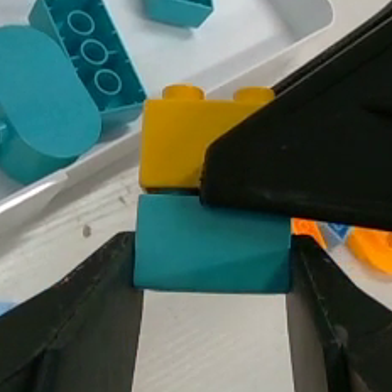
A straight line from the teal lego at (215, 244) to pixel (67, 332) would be 5 cm long.
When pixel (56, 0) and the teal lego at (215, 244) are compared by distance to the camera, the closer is the teal lego at (215, 244).
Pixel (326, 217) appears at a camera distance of 13 cm.
